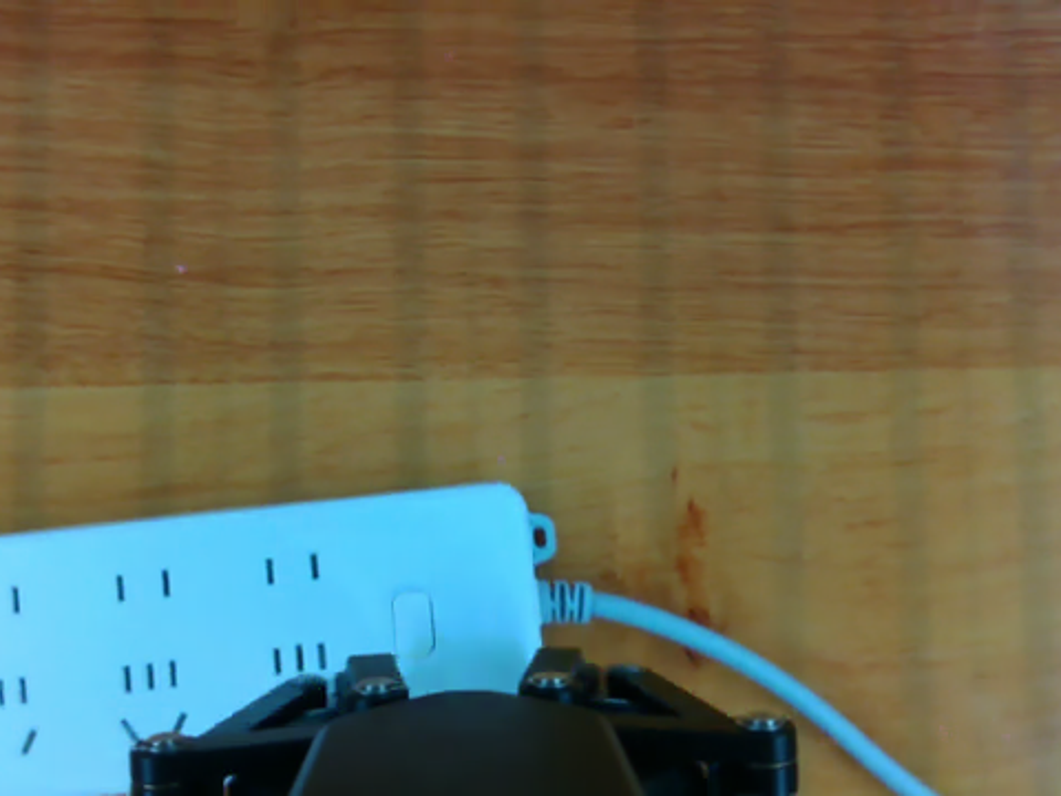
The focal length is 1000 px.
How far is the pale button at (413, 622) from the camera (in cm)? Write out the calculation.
True size ≈ 2.0 cm
Endpoints: (413, 591), (413, 660)
Apparent size = 660 − 591 = 69 px
Depth = focal length × true size ÷ apparent size = 1000 × 2.0 ÷ 69 = 29.0 cm
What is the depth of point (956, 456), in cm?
32.4
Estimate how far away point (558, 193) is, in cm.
32.5
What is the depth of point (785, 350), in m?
0.324
